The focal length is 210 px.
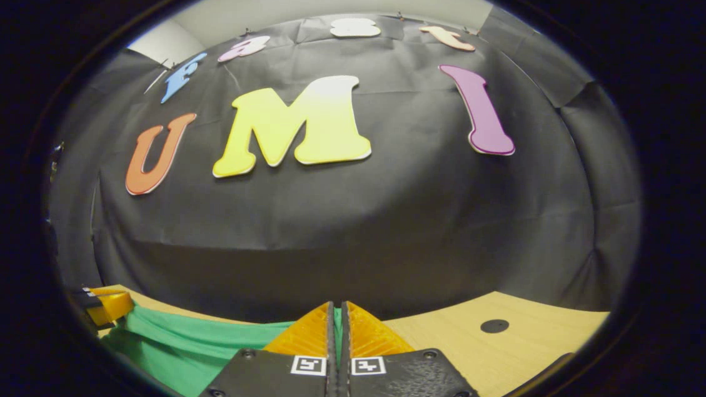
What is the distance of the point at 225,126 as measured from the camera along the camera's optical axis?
0.392 meters

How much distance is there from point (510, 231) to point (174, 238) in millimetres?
761

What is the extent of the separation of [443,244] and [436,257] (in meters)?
0.029

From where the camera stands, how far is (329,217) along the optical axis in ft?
1.105

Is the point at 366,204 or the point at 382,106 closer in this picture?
the point at 366,204

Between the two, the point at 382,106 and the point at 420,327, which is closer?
the point at 420,327

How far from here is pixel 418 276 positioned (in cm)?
33.5

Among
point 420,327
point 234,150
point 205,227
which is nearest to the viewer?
point 420,327

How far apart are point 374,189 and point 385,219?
62 mm

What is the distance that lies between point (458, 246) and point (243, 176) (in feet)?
1.488

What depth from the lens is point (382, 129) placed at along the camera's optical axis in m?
0.379

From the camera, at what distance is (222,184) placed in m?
0.348

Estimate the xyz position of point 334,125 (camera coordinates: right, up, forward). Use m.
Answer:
(-0.036, 0.169, 0.384)

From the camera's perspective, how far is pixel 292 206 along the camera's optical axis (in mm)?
342

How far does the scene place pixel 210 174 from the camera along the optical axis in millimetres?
353

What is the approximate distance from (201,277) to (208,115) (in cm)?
47.4

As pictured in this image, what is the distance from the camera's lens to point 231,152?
37.0 centimetres

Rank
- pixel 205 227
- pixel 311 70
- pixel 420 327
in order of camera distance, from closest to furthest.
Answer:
1. pixel 420 327
2. pixel 205 227
3. pixel 311 70

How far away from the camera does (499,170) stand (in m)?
0.356

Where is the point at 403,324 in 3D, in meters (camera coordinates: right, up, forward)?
(0.100, -0.269, 0.301)

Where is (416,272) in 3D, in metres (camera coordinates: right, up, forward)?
(0.121, -0.154, 0.336)

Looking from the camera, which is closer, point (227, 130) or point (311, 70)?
point (227, 130)

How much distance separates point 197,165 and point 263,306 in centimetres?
38.5
